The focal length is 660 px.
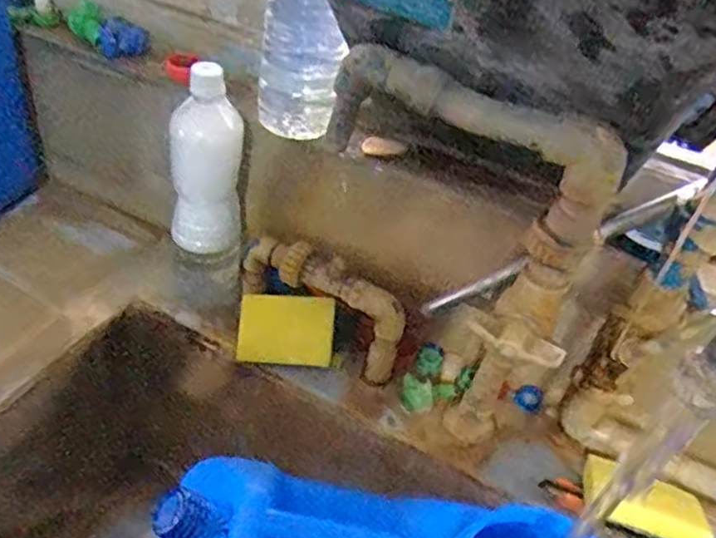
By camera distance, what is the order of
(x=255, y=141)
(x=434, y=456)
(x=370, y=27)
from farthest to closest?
1. (x=255, y=141)
2. (x=434, y=456)
3. (x=370, y=27)

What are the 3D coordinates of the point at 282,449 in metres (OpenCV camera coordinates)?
(-0.085, 0.202, 0.717)

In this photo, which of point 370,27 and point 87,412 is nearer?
point 370,27

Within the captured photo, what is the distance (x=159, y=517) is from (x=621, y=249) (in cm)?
43.4

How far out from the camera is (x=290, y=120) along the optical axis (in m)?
0.664

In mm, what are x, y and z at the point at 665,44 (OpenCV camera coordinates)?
(146, -106, 349)

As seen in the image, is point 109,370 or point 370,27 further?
point 109,370

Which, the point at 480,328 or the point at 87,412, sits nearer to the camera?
the point at 480,328

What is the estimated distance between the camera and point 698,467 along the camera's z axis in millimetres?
642

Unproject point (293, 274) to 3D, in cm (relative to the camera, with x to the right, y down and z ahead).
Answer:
(-6.8, 0.7, 67.9)

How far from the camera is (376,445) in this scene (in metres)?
0.650

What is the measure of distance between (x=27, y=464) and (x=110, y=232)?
0.949 feet

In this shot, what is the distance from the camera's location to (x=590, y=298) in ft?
2.060

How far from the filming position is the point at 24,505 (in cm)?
68.1

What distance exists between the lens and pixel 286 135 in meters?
0.677

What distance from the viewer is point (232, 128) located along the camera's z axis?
64.8 centimetres

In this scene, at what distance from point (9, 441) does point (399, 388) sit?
41.5 centimetres

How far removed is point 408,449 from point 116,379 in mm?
325

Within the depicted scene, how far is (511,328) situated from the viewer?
529mm

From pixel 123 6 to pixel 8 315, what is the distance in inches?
14.77

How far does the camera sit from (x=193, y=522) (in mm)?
434

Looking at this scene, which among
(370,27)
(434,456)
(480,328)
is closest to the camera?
(370,27)

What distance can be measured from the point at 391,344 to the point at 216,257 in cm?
21.8
